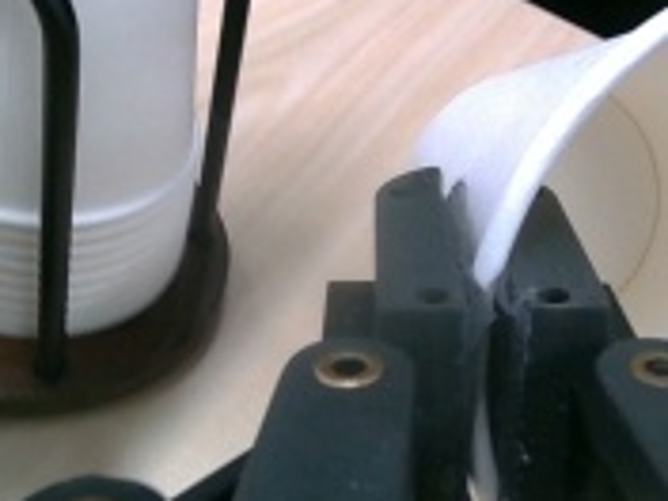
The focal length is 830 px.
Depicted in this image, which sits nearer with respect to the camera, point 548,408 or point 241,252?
point 548,408

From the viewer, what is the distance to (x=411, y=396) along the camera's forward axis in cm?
6.9

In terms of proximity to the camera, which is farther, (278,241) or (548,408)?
(278,241)

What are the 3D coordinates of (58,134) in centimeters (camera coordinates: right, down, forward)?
(-5.3, -2.3, 16.1)

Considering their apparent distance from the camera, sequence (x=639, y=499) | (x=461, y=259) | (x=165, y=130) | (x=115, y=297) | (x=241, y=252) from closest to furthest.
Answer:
(x=639, y=499)
(x=461, y=259)
(x=165, y=130)
(x=115, y=297)
(x=241, y=252)

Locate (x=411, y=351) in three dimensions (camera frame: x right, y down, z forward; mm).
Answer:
(8, 10, 80)

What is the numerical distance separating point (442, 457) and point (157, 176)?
140mm

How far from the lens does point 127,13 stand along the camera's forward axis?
0.556 feet

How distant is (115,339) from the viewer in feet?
0.748

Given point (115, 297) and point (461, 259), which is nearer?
point (461, 259)

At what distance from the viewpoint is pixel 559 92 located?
8.8cm

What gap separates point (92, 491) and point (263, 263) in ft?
0.702

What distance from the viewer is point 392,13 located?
42.7 centimetres

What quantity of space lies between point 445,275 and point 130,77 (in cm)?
11.8

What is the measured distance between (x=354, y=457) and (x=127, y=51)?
0.442 feet

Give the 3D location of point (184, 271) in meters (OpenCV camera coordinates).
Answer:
(-0.044, 0.006, 0.250)

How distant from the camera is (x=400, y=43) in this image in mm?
405

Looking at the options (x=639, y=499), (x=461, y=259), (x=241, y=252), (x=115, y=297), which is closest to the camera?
(x=639, y=499)

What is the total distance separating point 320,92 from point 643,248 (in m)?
0.192

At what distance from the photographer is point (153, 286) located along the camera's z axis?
0.234 metres

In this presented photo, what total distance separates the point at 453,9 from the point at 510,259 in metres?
0.388

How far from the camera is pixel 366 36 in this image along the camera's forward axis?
0.403 metres

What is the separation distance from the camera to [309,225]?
0.296m
